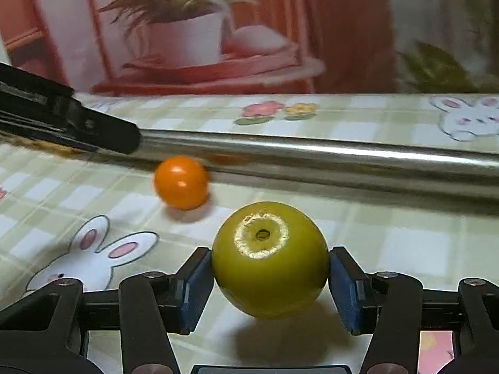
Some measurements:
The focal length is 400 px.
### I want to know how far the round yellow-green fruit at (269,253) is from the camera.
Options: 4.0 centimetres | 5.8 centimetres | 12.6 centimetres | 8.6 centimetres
12.6 centimetres

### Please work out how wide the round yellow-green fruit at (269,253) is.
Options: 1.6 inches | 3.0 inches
1.6 inches

